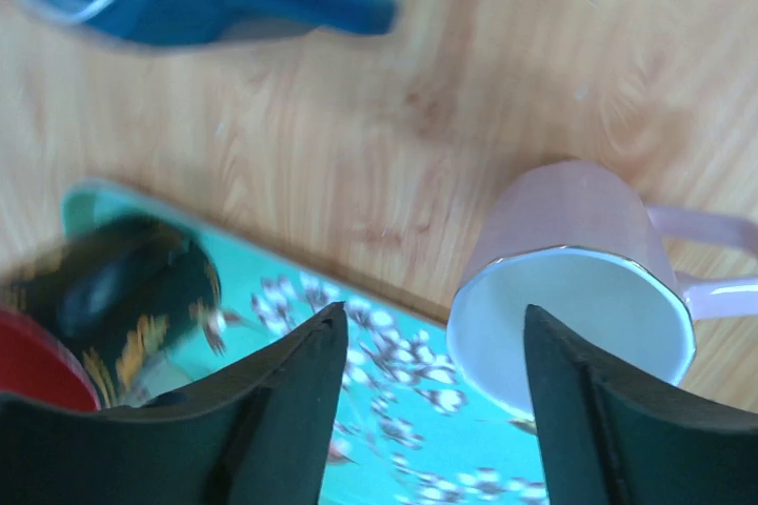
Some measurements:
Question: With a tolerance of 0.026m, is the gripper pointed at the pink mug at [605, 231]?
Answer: No.

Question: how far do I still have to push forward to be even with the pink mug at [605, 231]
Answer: Estimated 1.9cm.

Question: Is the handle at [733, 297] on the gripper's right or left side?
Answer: Going by the photo, right.

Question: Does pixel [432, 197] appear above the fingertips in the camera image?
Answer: Yes.

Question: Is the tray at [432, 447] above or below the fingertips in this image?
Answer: In the image, the tray at [432, 447] is below the fingertips.

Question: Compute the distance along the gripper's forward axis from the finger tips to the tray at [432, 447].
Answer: Approximately 3.6cm.

